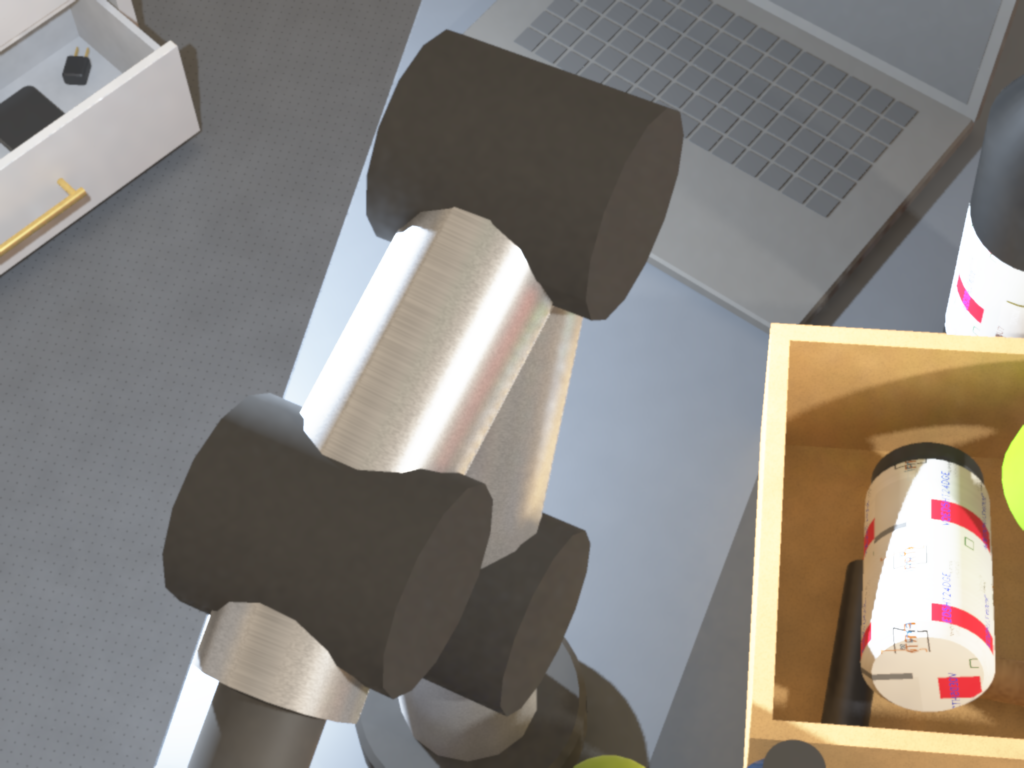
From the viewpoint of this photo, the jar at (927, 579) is 1.17m away.
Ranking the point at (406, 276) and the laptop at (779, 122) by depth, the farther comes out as the laptop at (779, 122).
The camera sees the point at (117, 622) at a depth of 2.16m.
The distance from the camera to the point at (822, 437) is 1.34m.
